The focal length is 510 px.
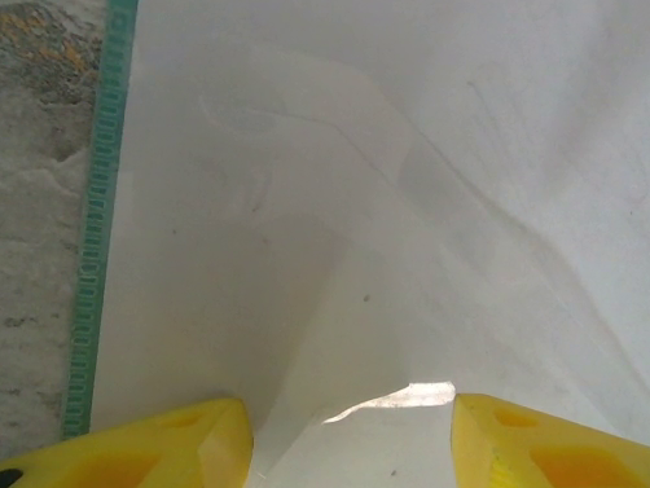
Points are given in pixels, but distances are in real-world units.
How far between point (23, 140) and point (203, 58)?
2.8 cm

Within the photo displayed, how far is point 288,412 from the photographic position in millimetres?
95

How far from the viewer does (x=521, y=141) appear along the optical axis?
98mm

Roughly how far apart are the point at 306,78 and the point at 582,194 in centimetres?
6.4

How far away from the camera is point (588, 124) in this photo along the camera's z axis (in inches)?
4.02

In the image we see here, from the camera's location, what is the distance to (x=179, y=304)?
0.276ft

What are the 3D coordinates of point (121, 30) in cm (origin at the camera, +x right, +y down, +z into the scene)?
(-3.0, -3.1, 7.3)

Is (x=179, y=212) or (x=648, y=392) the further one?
(x=648, y=392)

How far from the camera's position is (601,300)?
114 millimetres

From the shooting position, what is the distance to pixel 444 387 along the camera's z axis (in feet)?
0.34

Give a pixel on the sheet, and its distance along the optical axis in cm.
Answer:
(435, 179), 9.4 cm

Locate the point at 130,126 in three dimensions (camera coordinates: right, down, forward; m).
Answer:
(-0.029, -0.018, 0.076)

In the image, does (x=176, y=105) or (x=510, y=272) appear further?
(x=510, y=272)

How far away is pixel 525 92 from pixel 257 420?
79mm

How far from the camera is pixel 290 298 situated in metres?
0.09

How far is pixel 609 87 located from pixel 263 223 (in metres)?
0.08

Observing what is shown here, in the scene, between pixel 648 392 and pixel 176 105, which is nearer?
pixel 176 105

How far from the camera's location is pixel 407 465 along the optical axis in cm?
10.6
